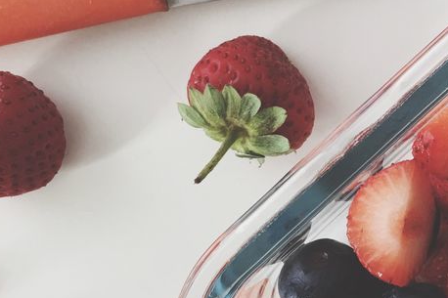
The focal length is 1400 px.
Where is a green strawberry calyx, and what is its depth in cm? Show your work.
Position in the image: (235, 124)
Edge pixels: (180, 104), (289, 145)
Size in pixels = sqrt((289 - 180)**2 + (145 - 104)**2) = 116 px
Physical size ~ 2.1 cm
Depth = focal length * physical size / size in pixels = 1400 * 2.1 / 116 = 25.3 cm
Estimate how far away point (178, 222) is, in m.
0.276
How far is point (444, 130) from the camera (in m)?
0.234
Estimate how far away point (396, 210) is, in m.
0.228
